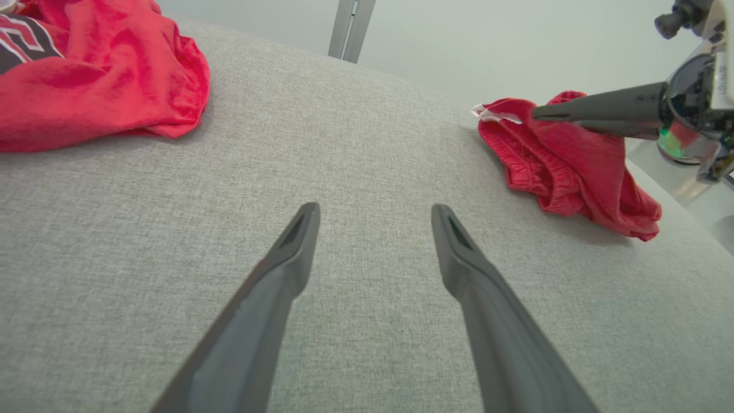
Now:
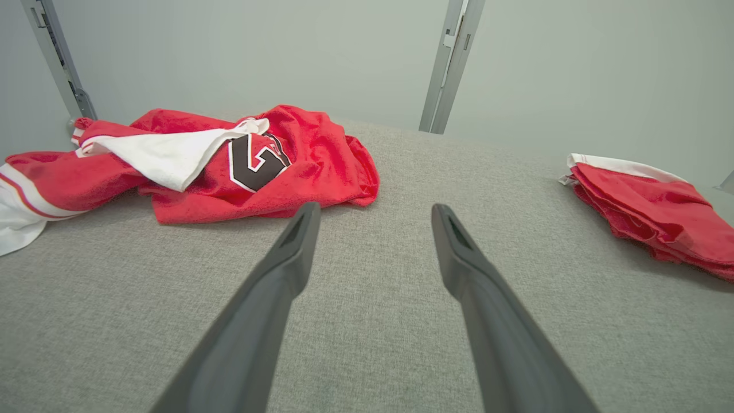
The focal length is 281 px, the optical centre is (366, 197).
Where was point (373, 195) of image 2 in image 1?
[196, 122]
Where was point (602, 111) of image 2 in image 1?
[516, 59]
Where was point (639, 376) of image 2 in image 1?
hidden
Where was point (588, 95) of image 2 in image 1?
[504, 39]
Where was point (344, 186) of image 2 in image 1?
[142, 105]
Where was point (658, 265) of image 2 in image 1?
[543, 219]
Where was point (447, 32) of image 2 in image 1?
out of view
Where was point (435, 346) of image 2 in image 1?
hidden
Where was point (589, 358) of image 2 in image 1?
[453, 338]
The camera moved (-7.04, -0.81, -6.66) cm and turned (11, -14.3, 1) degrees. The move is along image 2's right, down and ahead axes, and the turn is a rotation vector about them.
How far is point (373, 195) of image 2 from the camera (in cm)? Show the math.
Match in image 1: (196, 122)
Lens distortion: small
Without the rotation = (196, 122) rotated by (-11, 14.3, -1) degrees = (284, 185)
Parallax in x = 284 - 373 = -89 px
Pixels from centre = 284 - 366 = -82 px
Depth = (focal length × move right - pixels from centre × move ahead) / parallax = (281 × (-7.04) - (-82) × (-6.66)) / (-89) = (-1978.24 - 546.12) / (-89) = -2524.36 / (-89) = 28.4 cm
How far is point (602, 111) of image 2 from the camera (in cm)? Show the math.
Match in image 1: (516, 59)
Lens distortion: too large to triangulate
Estimated depth ≈ 74.5 cm
